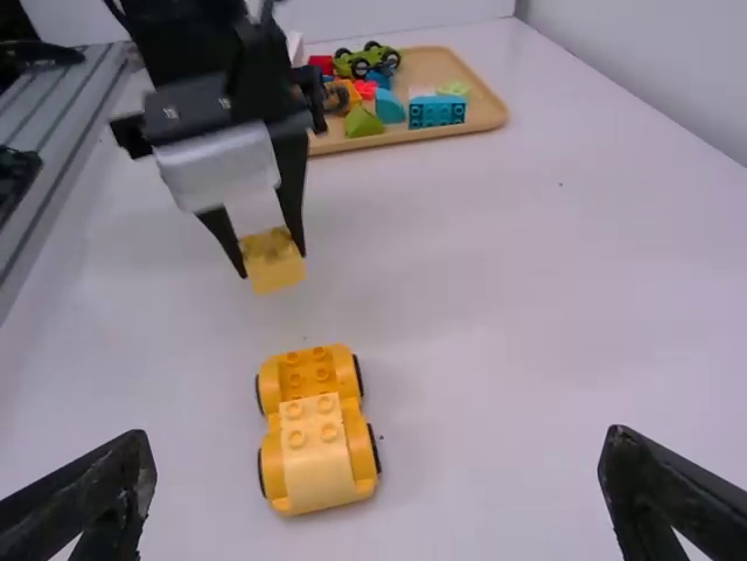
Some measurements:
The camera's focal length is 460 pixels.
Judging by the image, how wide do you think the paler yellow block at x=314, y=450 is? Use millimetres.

54 mm

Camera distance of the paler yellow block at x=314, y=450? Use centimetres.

22.0 cm

